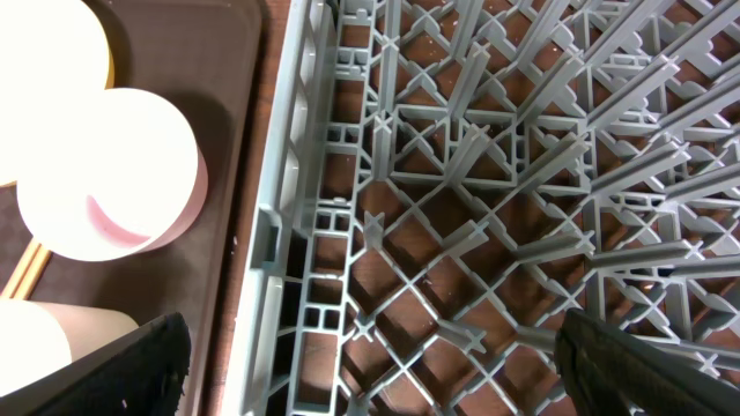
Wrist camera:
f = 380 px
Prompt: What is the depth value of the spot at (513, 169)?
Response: approx. 27.3 cm

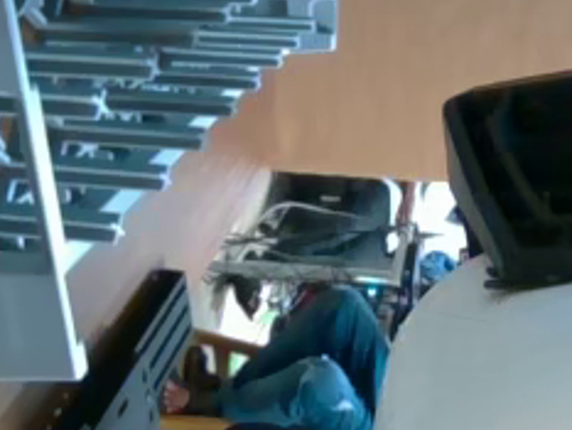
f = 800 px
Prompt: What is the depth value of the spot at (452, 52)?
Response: approx. 84.7 cm

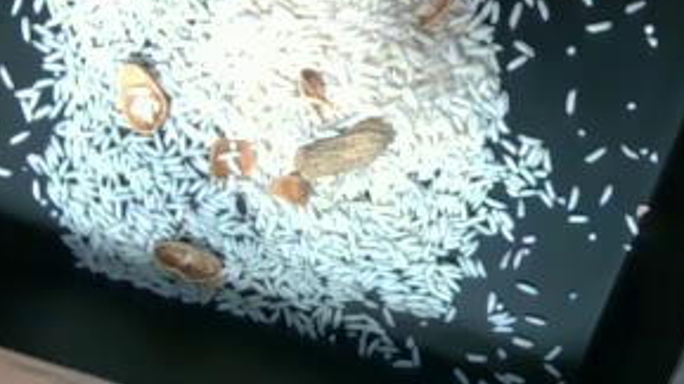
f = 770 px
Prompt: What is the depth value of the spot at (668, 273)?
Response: approx. 20.2 cm

